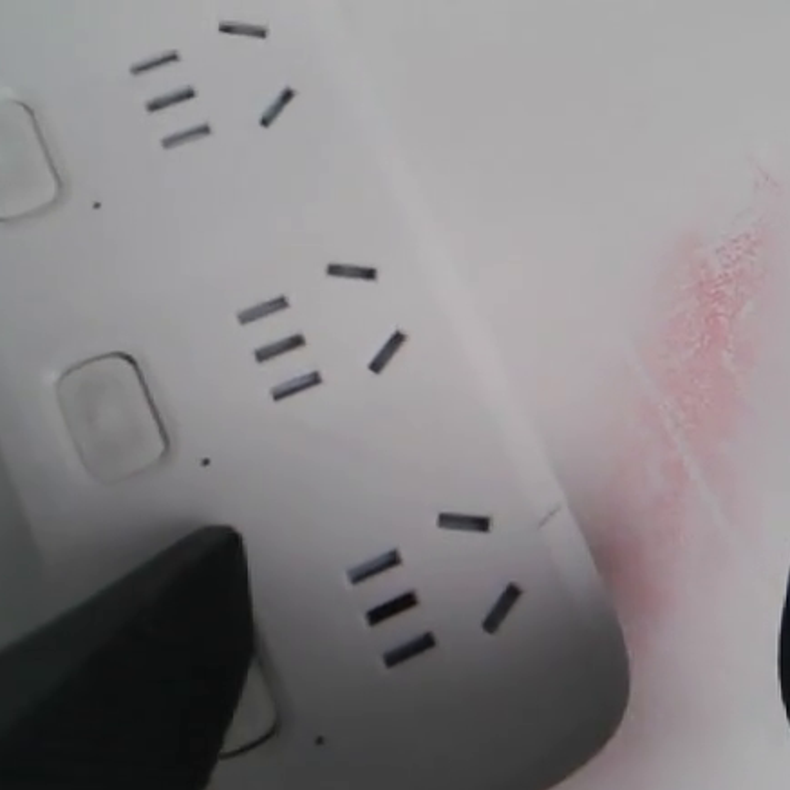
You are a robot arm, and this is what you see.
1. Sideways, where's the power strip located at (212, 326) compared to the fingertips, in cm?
4.4 centimetres left to line up with the power strip located at (212, 326).
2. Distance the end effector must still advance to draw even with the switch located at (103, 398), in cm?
That'd be 1.9 centimetres.
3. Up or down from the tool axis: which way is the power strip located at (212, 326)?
In the gripper's frame, pointing straight at the power strip located at (212, 326) requires the gripper to move up.
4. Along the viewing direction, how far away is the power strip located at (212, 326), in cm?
Approximately 13.1 centimetres.
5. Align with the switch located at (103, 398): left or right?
From what I can see, left.
